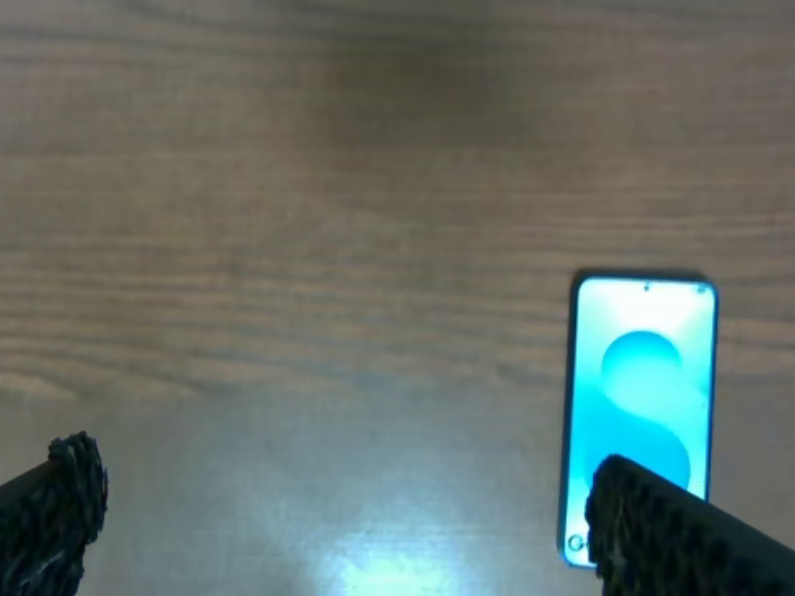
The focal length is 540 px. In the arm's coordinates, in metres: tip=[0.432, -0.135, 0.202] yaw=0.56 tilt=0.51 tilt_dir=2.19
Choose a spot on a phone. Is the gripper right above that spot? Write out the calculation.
Phone: at (641, 365)
Spot straight below the gripper: (354, 377)
Gap right in the picture ≈ 0.155 m
Gap up in the picture ≈ 0.010 m
Picture right, in the arm's axes = (cos(yaw), sin(yaw)) = (cos(0.56), sin(0.56)) = (0.847, 0.531)
Picture up, in the arm's axes = (-sin(yaw), cos(yaw)) = (-0.531, 0.847)
Move = gap right × picture right + gap up × picture up = 0.155 × (0.847, 0.531) + 0.010 × (-0.531, 0.847) = (0.126, 0.091) m
Goal = tip + move = (0.432, -0.135) + (0.126, 0.091) = (0.558, -0.044) m
Length of the move = √(0.126² + 0.091²) = 0.155 m
Lined up (within 0.02 m)? 0.155 ≥ 0.02, so no
